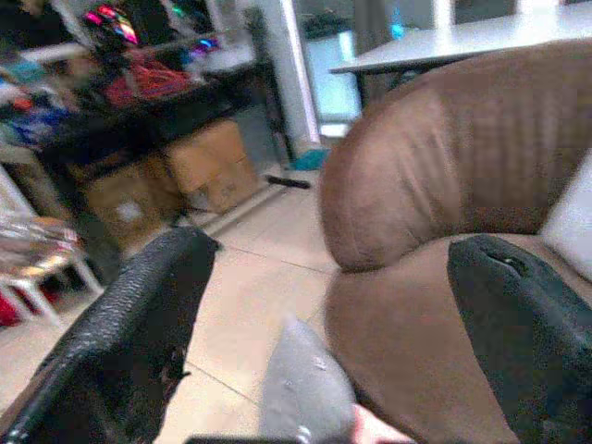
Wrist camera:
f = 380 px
what depth is the spot at (423, 187) at
[centimeters] Reply in plain English.
Answer: I'd estimate 82.8 centimeters.
what depth is the spot at (387, 181) at
[centimeters] Reply in plain English.
Answer: I'd estimate 79.2 centimeters.
what depth is the spot at (227, 420) at
[centimeters] Reply in plain English.
Answer: I'd estimate 102.8 centimeters.
